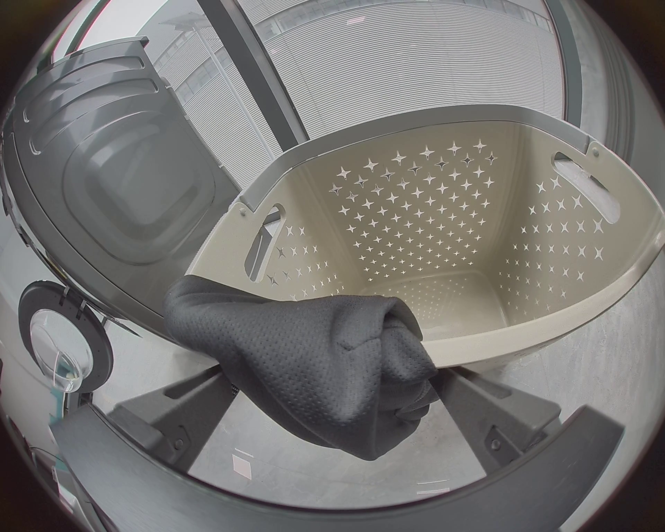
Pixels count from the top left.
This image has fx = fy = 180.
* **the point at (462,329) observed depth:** 30.8 centimeters
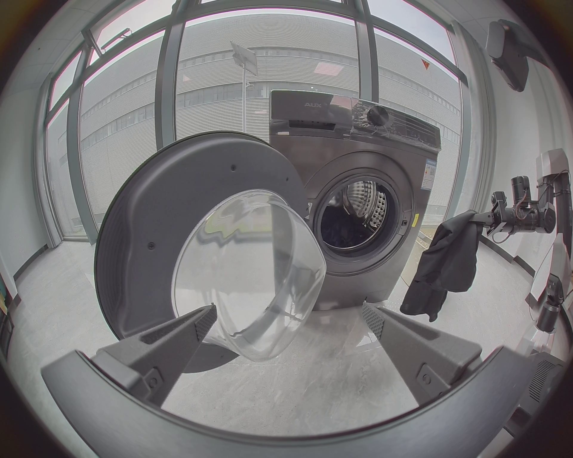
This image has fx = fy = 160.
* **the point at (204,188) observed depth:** 15.8 centimeters
